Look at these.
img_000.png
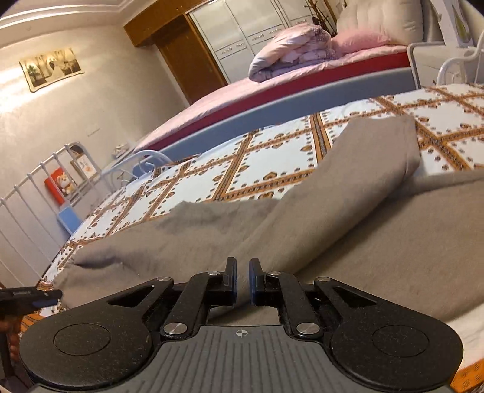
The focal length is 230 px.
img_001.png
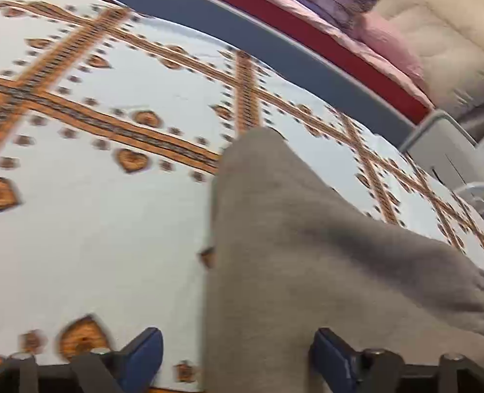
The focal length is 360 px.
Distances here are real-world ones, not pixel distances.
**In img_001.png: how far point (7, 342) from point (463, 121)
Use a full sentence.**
From point (7, 342) to point (463, 121) it is 158.3 cm.

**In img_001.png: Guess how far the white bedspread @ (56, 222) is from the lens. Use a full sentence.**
The white bedspread @ (56, 222) lies at roughly 17.1 cm from the camera.

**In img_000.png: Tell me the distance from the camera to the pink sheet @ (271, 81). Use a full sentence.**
The photo places the pink sheet @ (271, 81) at a depth of 104.5 cm.

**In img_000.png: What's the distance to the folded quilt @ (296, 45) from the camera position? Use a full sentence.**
From where the picture was taken, the folded quilt @ (296, 45) is about 95.8 cm away.

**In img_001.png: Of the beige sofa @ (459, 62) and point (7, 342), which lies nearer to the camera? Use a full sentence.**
Comparing the beige sofa @ (459, 62) with point (7, 342), the nearer to the camera is point (7, 342).

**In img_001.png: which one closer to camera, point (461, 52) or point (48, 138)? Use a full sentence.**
Out of point (461, 52) and point (48, 138), closest to the camera is point (48, 138).

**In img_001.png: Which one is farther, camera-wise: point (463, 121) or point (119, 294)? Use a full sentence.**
Of point (463, 121) and point (119, 294), the one with the larger depth is point (463, 121).

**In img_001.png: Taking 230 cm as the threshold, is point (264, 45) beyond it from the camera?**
No.

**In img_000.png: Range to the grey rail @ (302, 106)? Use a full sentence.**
Measured from the camera, the grey rail @ (302, 106) is 99.4 cm away.

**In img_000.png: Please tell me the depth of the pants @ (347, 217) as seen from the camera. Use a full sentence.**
From the lens, the pants @ (347, 217) are about 20.0 cm away.

